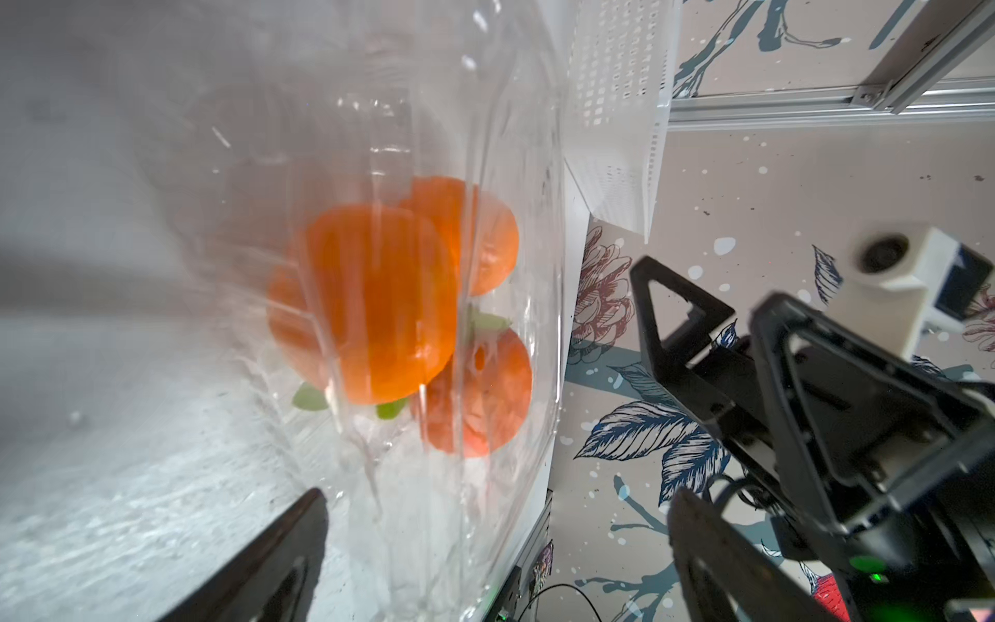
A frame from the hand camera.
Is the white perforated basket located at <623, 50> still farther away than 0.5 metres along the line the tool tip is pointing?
nope

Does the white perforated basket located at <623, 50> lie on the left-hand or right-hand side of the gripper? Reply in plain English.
right

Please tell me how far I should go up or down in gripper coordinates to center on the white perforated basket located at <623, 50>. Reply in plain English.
The gripper should go 0.144 metres up.

